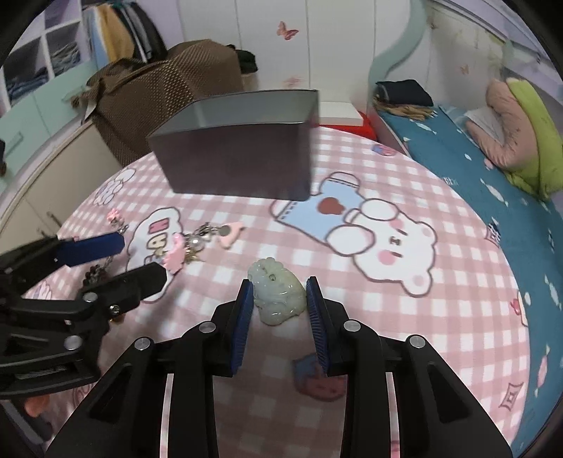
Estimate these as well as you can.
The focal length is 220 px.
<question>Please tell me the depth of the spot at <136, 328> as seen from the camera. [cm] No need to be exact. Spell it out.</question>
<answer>twelve centimetres</answer>
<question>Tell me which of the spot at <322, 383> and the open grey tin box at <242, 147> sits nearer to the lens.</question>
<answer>the spot at <322, 383></answer>
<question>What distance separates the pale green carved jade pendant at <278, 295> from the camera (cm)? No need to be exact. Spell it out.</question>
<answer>twelve centimetres</answer>
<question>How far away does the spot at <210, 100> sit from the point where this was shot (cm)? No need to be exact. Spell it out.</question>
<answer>twenty centimetres</answer>
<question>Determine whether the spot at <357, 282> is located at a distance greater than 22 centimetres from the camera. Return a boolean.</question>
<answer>false</answer>
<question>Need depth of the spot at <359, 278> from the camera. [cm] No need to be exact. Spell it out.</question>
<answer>thirteen centimetres</answer>
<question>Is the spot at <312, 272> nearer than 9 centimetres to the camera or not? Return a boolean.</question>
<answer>false</answer>
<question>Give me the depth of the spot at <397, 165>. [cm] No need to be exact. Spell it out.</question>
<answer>twenty centimetres</answer>
